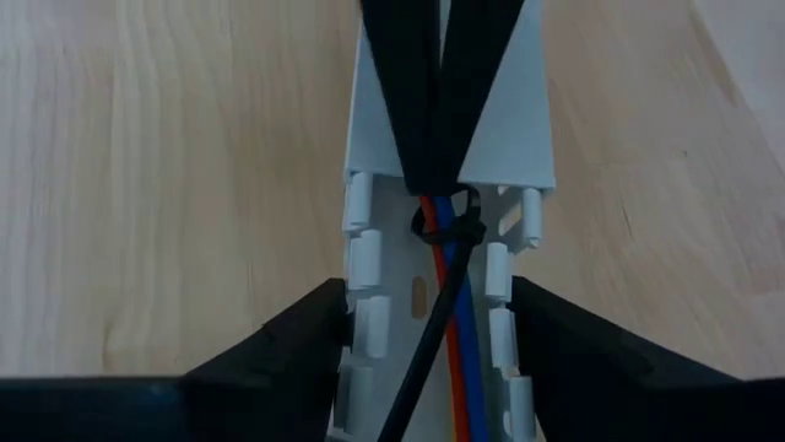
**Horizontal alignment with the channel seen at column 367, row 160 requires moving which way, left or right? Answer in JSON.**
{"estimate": "left"}

